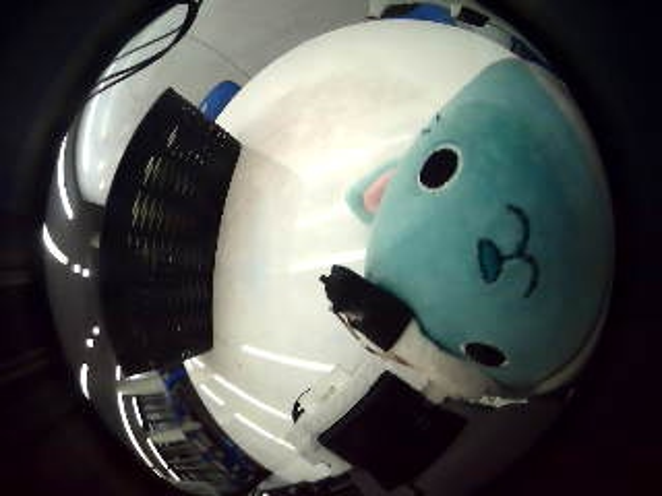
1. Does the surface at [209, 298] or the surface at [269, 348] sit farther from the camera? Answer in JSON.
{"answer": "surface at [209, 298]"}
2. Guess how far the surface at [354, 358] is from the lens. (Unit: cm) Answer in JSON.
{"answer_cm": 8.0}
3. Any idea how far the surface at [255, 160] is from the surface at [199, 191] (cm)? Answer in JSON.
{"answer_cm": 7.3}
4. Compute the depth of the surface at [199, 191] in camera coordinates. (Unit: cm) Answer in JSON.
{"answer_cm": 13.6}
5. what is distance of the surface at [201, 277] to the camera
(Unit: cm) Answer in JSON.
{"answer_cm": 14.6}
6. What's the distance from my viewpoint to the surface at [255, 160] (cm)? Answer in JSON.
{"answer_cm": 15.3}
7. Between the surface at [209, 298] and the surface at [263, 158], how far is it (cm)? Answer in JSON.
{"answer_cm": 17.8}
